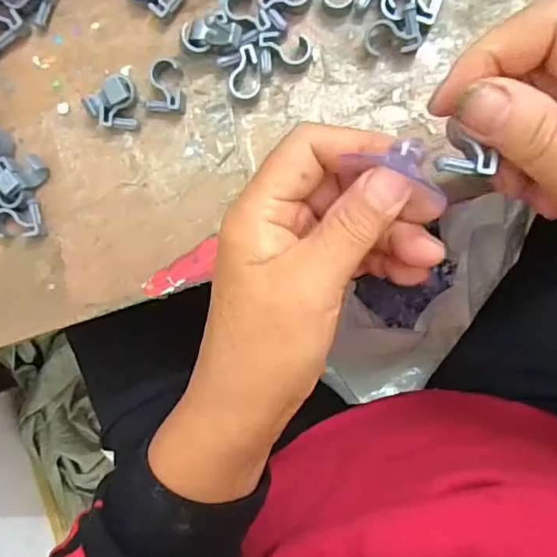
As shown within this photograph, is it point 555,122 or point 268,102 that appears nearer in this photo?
point 555,122

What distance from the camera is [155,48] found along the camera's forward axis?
275 mm

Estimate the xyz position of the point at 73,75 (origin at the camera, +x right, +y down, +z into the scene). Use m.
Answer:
(-0.107, -0.105, 0.279)

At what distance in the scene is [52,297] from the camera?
278mm

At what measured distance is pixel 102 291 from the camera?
27.8 centimetres

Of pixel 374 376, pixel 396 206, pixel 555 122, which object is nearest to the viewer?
pixel 555 122

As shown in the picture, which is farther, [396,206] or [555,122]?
[396,206]

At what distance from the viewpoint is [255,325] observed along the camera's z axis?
19.5 centimetres

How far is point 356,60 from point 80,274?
0.578 ft

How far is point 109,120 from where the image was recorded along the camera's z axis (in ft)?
0.87

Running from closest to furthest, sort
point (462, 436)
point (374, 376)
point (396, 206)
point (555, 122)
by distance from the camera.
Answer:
point (555, 122), point (396, 206), point (462, 436), point (374, 376)

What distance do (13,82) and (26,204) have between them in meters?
0.07

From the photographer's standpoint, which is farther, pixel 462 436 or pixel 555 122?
pixel 462 436

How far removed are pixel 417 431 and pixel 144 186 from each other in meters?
0.21

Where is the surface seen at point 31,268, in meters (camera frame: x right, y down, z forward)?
(-0.130, -0.005, 0.280)

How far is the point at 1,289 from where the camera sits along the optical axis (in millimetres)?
280

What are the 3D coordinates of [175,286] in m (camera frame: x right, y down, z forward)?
(-0.053, 0.004, 0.274)

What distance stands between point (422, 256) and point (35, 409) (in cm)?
85.2

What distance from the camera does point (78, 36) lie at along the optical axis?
0.910ft

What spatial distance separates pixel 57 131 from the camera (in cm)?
27.9

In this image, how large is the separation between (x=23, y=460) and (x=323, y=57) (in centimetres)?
87.4

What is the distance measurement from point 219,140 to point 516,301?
310mm

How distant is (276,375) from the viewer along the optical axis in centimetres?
19.7
